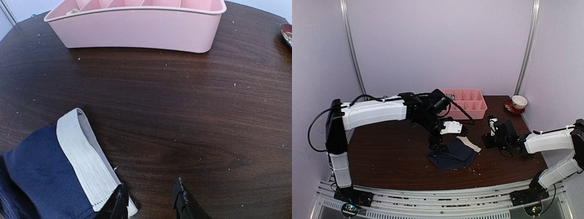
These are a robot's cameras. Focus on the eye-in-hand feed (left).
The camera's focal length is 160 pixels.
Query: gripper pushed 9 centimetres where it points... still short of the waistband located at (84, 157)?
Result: No.
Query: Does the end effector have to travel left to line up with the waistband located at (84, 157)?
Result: Yes.
